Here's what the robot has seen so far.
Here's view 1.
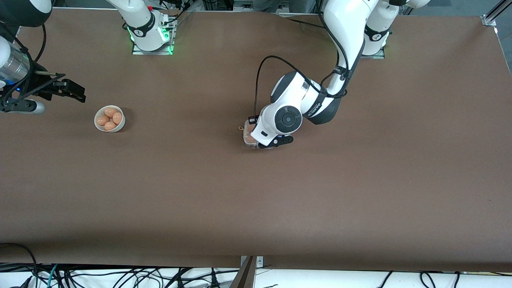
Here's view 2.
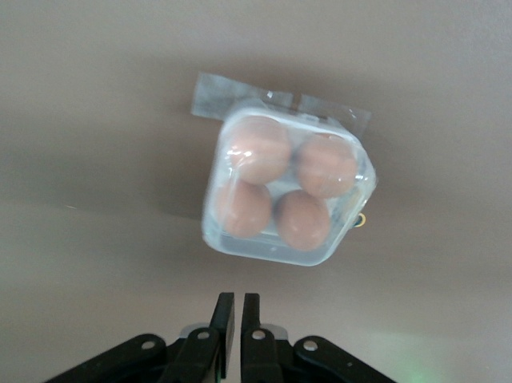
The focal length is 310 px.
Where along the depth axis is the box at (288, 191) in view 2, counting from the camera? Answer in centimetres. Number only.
22.3
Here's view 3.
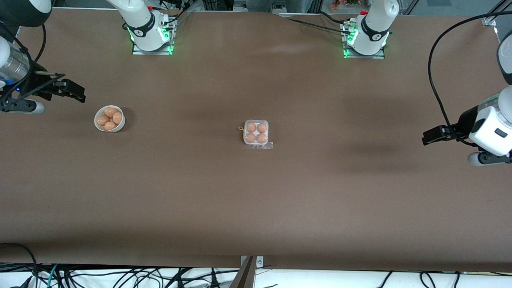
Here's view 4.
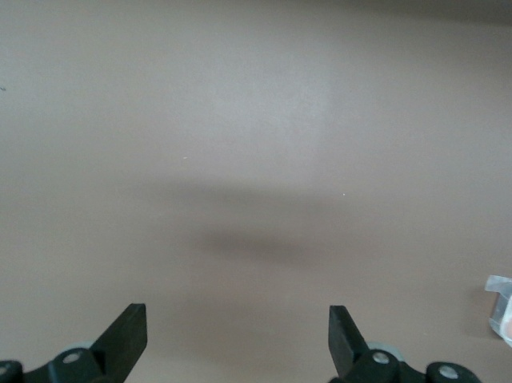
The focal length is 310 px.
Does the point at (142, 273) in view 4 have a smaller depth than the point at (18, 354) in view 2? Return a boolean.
False
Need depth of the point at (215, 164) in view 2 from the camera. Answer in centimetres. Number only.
25.4
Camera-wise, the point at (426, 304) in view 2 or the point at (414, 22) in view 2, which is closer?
point at (414, 22) in view 2
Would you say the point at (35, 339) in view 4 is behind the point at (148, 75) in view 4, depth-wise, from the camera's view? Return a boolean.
True
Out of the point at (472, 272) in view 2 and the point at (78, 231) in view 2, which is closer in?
point at (78, 231) in view 2
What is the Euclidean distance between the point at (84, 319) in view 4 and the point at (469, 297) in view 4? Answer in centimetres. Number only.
71.4
